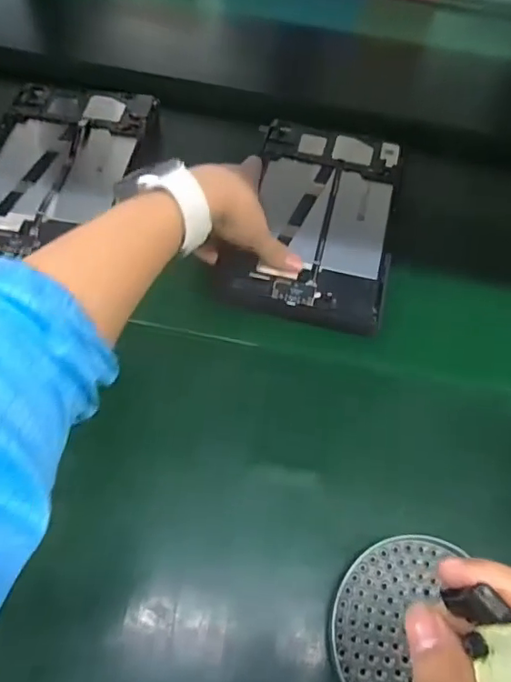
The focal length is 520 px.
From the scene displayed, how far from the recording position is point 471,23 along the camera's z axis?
0.781 meters

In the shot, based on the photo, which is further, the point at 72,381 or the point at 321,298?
the point at 321,298

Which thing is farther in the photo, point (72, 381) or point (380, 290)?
point (380, 290)

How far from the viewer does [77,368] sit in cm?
27.8

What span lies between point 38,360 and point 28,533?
7.7 centimetres

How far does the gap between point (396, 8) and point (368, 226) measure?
0.537 m

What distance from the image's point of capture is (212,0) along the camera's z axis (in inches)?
33.97

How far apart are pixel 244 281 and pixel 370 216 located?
0.146 metres

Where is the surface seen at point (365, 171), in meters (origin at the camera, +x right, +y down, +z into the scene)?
(0.115, -0.178, 0.530)

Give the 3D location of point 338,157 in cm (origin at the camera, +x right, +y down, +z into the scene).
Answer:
(8.9, -19.6, 54.3)

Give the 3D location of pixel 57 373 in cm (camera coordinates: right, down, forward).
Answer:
(-9.8, 1.5, 26.9)

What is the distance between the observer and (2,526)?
0.232 meters

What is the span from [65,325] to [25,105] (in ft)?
1.351

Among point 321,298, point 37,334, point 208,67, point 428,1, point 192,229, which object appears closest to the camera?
point 37,334

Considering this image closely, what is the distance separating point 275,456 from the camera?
0.421 metres

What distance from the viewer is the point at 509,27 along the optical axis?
0.771 metres

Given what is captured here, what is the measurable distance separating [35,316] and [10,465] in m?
0.069

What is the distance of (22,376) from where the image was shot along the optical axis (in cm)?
24.7

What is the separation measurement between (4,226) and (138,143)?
0.161 metres

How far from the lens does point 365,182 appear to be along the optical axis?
20.60 inches

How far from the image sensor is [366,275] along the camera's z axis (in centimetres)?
46.4

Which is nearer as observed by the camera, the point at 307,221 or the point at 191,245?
the point at 191,245

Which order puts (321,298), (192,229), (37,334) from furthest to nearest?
(321,298)
(192,229)
(37,334)
